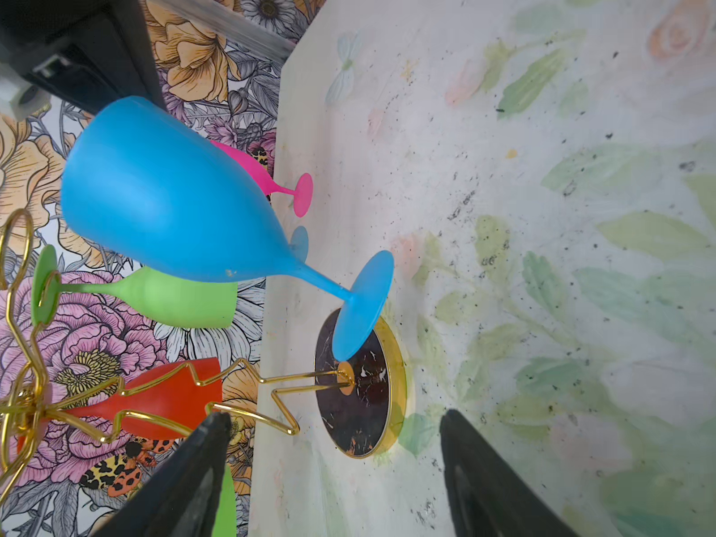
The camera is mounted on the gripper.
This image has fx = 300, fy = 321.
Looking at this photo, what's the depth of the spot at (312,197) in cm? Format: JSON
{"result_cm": 51.0}
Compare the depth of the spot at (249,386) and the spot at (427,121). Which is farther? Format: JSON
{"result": "spot at (249,386)"}
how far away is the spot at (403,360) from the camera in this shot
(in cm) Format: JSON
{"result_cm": 31.5}
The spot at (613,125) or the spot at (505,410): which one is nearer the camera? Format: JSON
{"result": "spot at (613,125)"}
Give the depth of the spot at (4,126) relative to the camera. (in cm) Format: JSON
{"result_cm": 44.6}
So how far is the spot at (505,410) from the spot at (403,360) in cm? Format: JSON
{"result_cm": 10.3}
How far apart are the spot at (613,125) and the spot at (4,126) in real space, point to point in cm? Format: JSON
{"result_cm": 79.3}
